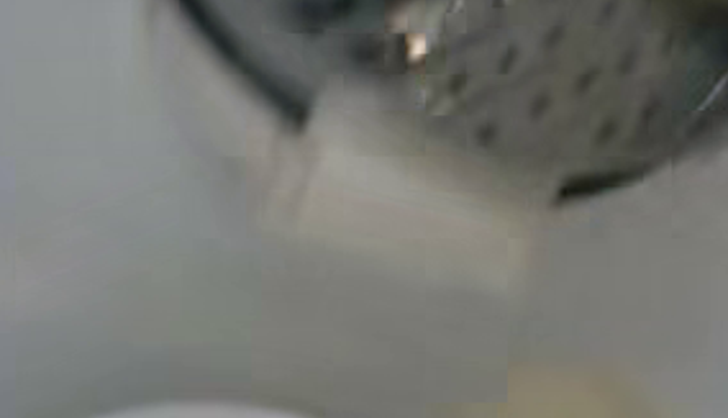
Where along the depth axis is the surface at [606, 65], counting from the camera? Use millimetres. 365 mm
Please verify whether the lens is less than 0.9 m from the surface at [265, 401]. yes
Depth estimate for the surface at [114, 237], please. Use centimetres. 46.0 cm
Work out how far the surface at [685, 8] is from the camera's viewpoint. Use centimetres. 37.0 cm
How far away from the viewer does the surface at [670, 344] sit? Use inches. 20.1 in
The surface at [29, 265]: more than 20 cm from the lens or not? yes
